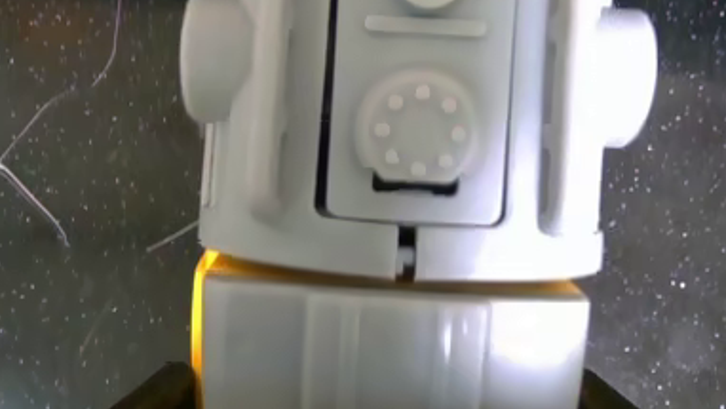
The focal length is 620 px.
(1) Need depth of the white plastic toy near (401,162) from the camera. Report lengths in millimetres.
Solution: Roughly 70 millimetres.
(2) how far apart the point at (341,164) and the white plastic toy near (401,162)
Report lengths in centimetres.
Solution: It comes to 0.7 centimetres.
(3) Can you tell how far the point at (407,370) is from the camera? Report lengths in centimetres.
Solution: Around 7.2 centimetres.
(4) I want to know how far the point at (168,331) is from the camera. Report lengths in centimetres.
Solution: It's about 12.6 centimetres away.
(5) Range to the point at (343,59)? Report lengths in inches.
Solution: 2.8 inches or so.
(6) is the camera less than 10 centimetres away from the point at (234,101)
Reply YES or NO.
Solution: YES.
